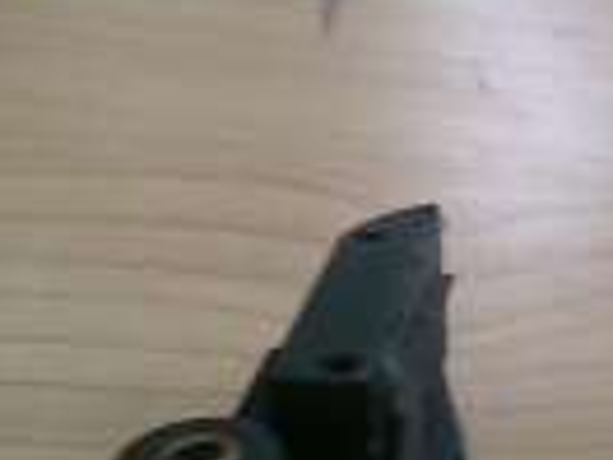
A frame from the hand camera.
Let me know the depth of point (406,123). A rough figure will do. ~21 centimetres
Let me know the depth of point (192,341). A rough figure will do. ~16 centimetres
Let me know the depth of point (610,30). A rough figure will do. ~25 centimetres
Let me know the depth of point (160,243). A rough figure will do. ~18 centimetres
Let me know the depth of point (434,90). A rough figure will do. ~22 centimetres
Let me know the depth of point (410,90). A rough figure will do. ~22 centimetres
